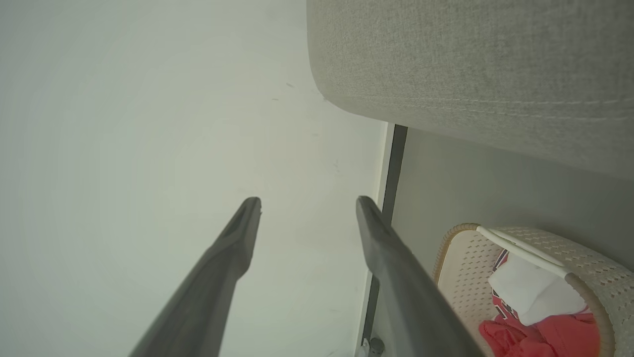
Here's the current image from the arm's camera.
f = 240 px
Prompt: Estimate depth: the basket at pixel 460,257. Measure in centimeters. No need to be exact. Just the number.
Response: 42

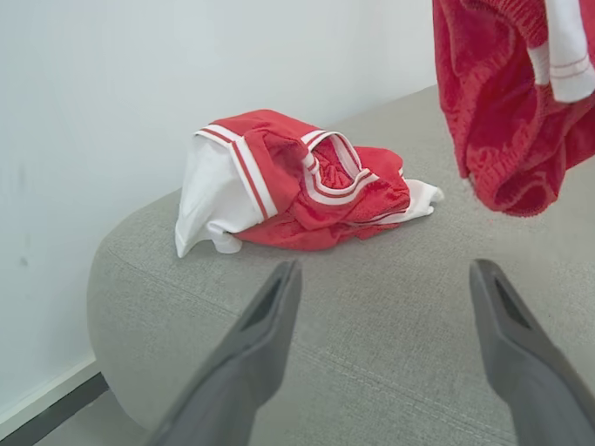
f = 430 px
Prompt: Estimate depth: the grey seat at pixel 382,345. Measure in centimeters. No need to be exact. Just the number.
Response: 33

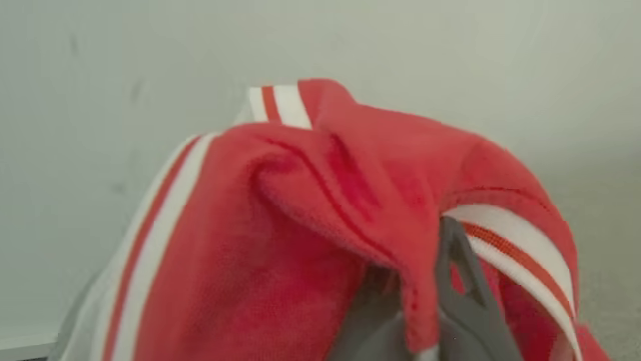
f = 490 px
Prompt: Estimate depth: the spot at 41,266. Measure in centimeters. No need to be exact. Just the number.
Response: 51

